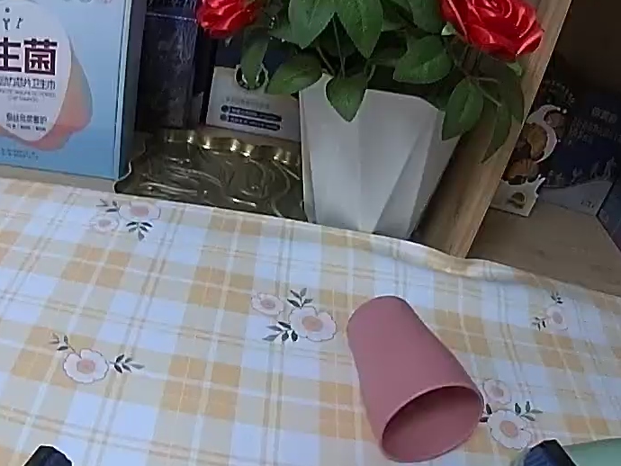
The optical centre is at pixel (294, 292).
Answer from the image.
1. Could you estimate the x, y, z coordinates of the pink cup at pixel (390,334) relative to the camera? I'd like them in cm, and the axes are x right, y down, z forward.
6.4, 3.1, 36.5
